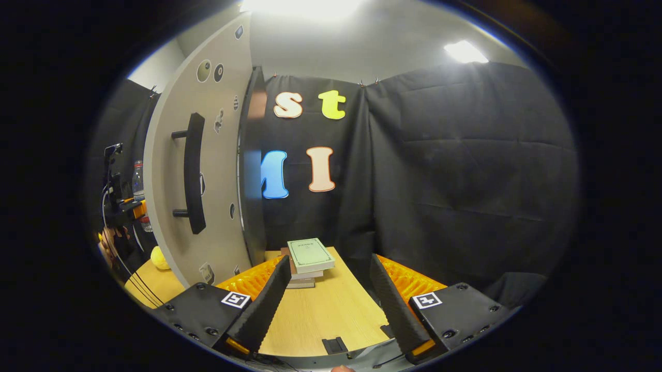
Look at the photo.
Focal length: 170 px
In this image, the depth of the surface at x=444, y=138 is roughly 56.5 cm.
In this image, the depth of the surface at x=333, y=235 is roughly 103.0 cm.
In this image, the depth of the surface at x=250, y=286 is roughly 8.0 cm.
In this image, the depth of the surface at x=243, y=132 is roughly 38.3 cm.
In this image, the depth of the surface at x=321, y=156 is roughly 94.3 cm.
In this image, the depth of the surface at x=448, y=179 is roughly 56.9 cm.
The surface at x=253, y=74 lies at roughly 35.2 cm from the camera.
